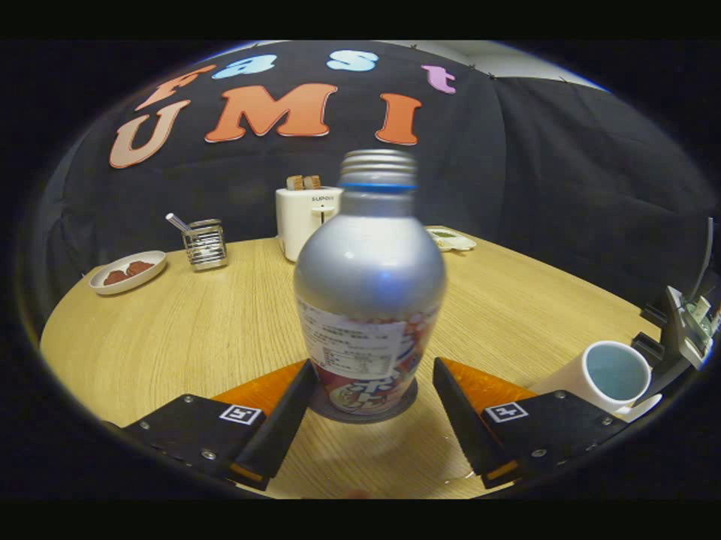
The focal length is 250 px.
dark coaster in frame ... yes
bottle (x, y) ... 369,300
